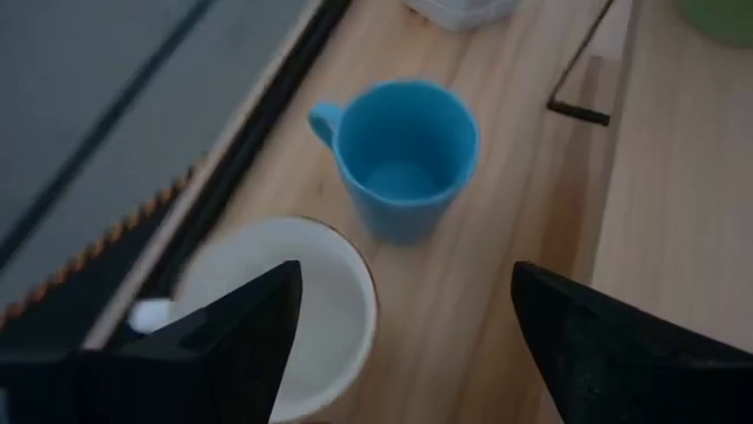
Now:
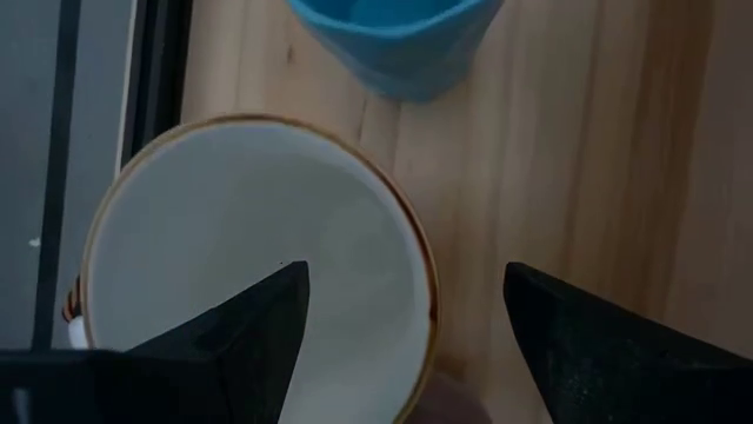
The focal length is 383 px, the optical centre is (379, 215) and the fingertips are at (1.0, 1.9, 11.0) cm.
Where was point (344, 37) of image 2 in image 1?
[363, 195]
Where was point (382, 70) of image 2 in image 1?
[379, 220]
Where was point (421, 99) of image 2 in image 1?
[399, 243]
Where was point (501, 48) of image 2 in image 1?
[453, 229]
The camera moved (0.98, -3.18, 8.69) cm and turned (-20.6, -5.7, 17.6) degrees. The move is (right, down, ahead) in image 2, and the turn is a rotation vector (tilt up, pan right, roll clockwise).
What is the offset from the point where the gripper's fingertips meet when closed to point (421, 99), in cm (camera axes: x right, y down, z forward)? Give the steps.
Match in image 1: (399, 243)
Lens distortion: small
Without the rotation = (399, 243) rotated by (20.6, 5.7, -17.6) degrees = (425, 90)
Parallax in y = 90 - 99 = -9 px, too small to triangulate
Depth by eye ~ 18.8 cm
Right of the camera = (x - centre x) * depth / focal length = (421 - 379) * 18.8 / 383 = 2.1 cm
Down from the camera = (y - centre y) * depth / focal length = (99 - 215) * 18.8 / 383 = -5.7 cm
Offset = (right, down, depth) - fingertips = (2.1, -5.7, 18.8) - (1.0, 1.9, 11.0) = (1.1, -7.6, 7.8) cm
Between the fingers? no
